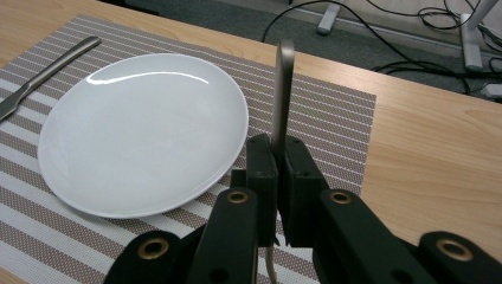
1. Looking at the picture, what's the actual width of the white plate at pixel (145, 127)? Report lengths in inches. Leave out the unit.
7.7
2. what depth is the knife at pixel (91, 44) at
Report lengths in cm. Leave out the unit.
34.8
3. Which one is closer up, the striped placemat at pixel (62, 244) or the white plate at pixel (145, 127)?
striped placemat
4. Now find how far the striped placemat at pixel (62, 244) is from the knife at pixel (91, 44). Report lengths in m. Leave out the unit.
0.265
